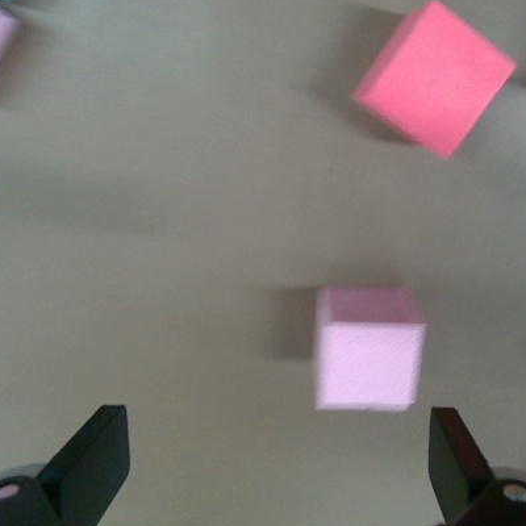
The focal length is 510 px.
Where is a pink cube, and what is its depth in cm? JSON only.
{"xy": [368, 328], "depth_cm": 31.8}
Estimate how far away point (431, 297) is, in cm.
38.3
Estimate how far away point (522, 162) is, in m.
0.355
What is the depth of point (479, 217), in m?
0.366
